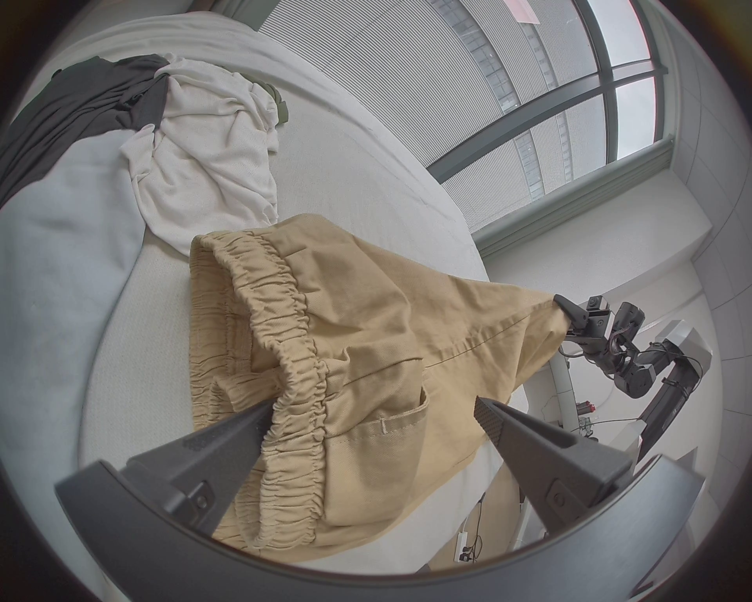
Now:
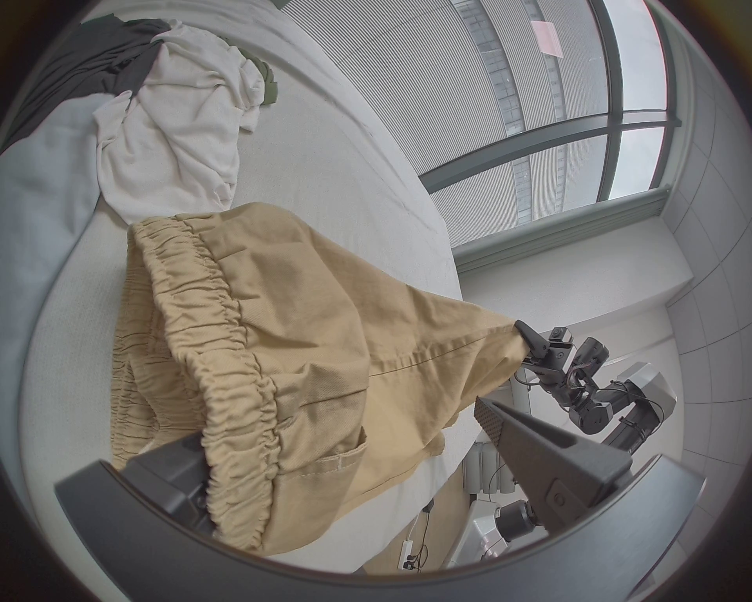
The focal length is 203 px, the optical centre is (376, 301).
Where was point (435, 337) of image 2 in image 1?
[484, 321]
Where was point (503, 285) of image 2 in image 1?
[527, 263]
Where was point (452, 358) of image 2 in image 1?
[503, 339]
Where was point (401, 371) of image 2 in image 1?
[458, 357]
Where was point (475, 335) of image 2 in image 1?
[520, 314]
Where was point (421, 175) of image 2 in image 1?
[428, 167]
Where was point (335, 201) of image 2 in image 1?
[363, 206]
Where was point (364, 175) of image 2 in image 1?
[381, 177]
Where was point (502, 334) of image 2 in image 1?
[543, 310]
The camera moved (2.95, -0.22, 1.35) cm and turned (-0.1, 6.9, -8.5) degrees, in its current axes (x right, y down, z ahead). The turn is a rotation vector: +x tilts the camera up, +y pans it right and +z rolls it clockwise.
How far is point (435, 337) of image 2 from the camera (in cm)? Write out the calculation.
Same point in image 1: (484, 321)
Lens distortion: too large to triangulate
Estimated depth ≈ 23.7 cm
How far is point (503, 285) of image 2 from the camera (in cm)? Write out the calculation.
Same point in image 1: (527, 263)
Lens distortion: too large to triangulate
Estimated depth ≈ 178.1 cm
